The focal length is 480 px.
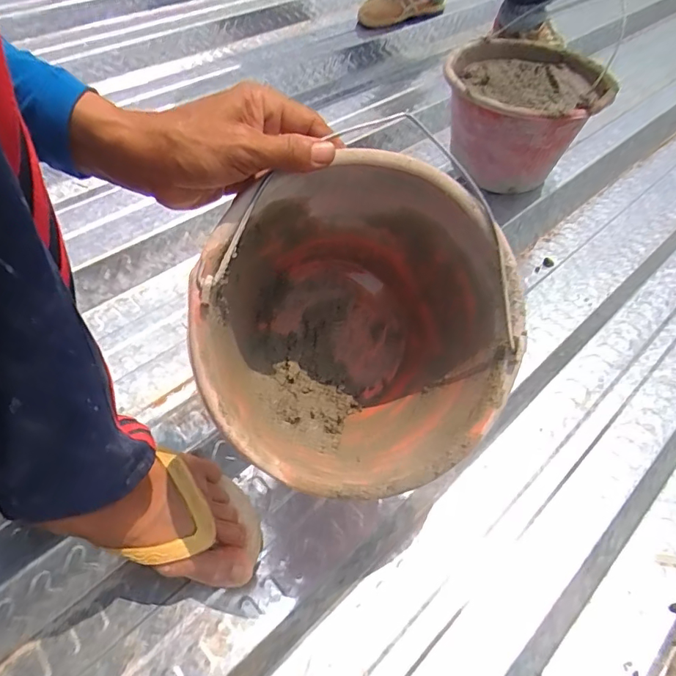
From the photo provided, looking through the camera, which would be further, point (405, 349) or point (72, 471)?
point (405, 349)

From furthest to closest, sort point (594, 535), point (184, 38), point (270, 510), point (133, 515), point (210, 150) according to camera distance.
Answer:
1. point (184, 38)
2. point (270, 510)
3. point (594, 535)
4. point (133, 515)
5. point (210, 150)

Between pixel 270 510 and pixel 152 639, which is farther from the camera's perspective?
pixel 270 510

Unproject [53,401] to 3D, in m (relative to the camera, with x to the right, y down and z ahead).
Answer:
(-0.164, 0.037, 0.279)

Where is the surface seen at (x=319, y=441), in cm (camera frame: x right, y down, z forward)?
(-1.5, 8.5, 40.0)

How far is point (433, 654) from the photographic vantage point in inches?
15.52

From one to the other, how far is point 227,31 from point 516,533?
1.441 meters

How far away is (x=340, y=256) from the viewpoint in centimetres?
49.2

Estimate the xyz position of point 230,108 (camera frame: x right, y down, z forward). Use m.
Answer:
(-0.071, -0.151, 0.319)

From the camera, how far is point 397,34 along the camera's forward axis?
4.160 feet

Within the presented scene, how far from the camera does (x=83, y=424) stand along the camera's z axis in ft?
0.975

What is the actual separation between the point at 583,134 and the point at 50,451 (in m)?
1.034

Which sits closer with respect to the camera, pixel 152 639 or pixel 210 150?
pixel 210 150

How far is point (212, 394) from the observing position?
0.327m

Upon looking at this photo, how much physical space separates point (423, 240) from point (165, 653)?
0.428m

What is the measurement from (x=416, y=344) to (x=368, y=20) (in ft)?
3.721

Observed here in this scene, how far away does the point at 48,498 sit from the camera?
0.339 metres

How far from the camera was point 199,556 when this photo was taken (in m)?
0.431

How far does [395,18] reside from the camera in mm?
1244

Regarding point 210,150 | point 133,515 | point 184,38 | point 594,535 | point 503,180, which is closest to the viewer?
point 210,150

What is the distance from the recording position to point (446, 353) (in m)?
0.454

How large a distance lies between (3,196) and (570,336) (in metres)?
0.651

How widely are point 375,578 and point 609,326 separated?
43.3 centimetres
